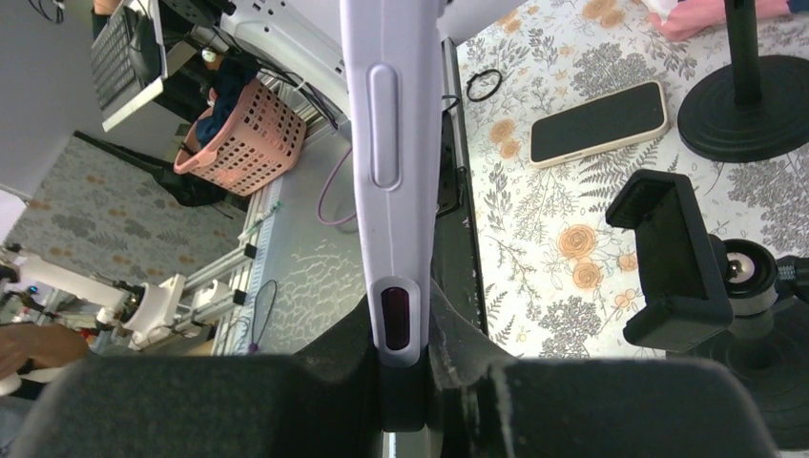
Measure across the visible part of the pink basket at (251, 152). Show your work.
Physical size ≈ 26.0 cm
Edge pixels: (200, 176), (291, 110)
Size in pixels = √((291 − 200)² + (176 − 110)²) = 112 px
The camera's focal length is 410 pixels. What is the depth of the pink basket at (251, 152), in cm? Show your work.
Depth = focal length × physical size / size in pixels = 410 × 26.0 / 112 = 95.2 cm
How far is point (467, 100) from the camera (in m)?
0.66
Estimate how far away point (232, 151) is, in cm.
88.1
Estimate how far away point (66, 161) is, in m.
1.86
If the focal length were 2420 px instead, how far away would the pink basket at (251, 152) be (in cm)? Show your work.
Depth = focal length × physical size / size in pixels = 2420 × 26.0 / 112 = 561.8 cm
